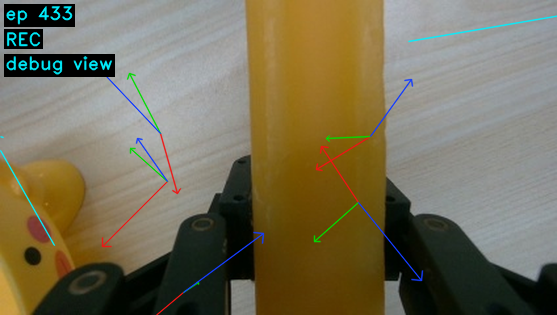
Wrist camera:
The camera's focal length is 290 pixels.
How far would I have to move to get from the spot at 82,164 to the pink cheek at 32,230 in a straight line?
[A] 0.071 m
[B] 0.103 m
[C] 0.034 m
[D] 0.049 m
D
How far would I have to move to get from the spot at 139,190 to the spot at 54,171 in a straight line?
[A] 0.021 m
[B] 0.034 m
B
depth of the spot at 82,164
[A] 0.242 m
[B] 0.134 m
B
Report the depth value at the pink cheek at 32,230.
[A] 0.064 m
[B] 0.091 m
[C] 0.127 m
B
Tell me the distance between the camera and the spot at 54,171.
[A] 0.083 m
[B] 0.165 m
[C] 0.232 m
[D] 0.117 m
D
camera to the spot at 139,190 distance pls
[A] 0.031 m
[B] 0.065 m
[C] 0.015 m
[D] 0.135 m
D
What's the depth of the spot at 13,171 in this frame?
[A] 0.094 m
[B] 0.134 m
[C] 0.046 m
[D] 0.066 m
A
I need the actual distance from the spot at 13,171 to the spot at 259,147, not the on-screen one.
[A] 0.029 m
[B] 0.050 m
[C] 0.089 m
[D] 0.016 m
C
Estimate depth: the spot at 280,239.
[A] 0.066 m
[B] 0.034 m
A
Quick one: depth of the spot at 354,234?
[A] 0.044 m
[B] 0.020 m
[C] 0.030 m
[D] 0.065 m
D
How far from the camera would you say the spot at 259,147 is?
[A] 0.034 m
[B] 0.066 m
B
